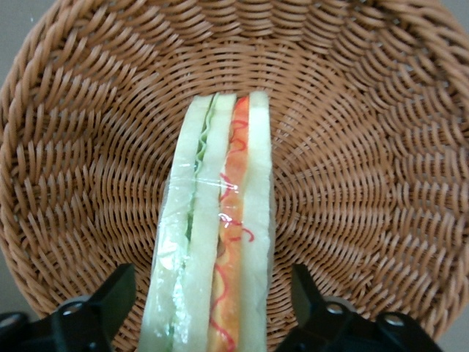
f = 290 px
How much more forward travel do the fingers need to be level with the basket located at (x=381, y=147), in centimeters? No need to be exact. 4 centimeters
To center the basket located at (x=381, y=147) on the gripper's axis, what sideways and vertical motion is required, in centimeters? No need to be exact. 11 centimeters to the right, 7 centimeters up
